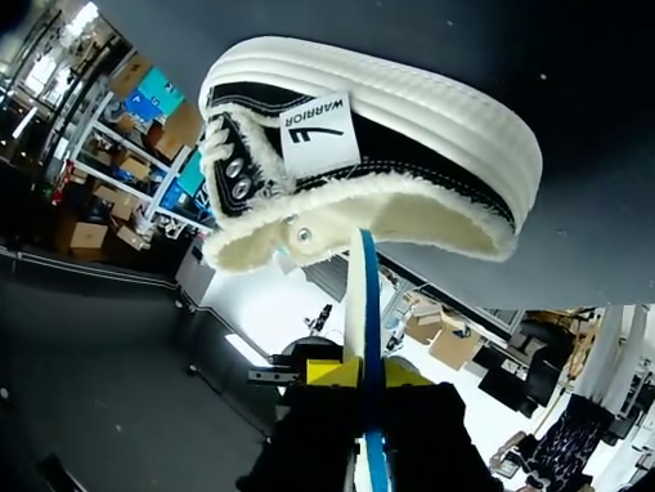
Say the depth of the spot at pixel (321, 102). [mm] 110 mm
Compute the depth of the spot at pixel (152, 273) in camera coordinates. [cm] 338.0 cm
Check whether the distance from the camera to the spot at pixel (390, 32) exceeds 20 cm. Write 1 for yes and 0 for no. 0
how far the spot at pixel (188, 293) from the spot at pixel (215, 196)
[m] 4.195 m
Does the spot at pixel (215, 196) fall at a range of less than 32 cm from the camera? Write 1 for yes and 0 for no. 1
